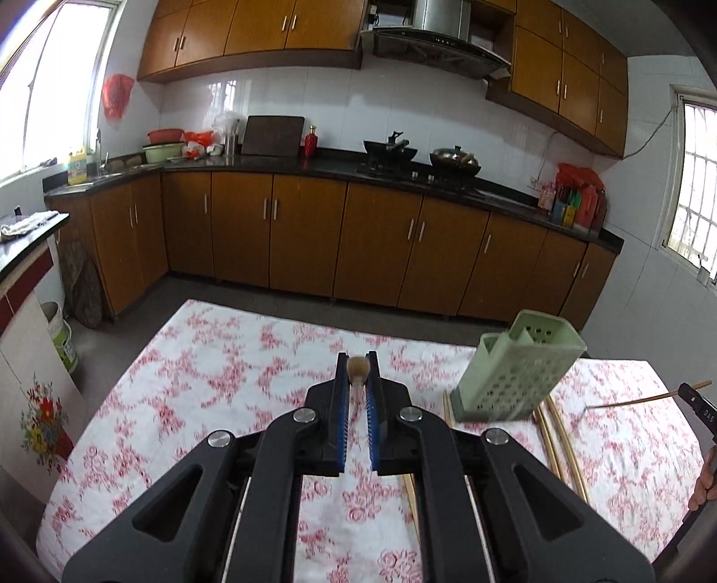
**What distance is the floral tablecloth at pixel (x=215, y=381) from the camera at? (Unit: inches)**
~11.8 inches.

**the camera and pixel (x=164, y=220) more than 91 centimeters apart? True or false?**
True.

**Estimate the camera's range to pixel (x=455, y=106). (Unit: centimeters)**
~147.0 centimeters.

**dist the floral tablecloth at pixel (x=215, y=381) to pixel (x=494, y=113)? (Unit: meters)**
~2.108 meters.

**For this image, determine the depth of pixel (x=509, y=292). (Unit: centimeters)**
~150.5 centimeters.

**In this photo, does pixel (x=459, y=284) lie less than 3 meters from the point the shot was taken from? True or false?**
True.

